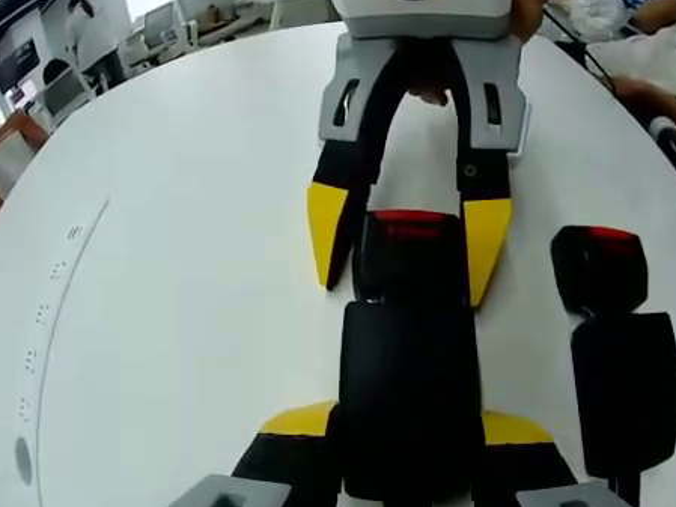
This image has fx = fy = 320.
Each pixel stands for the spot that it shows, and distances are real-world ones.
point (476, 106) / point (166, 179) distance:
9.2 inches
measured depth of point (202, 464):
4.4 inches
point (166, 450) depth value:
4.6 inches
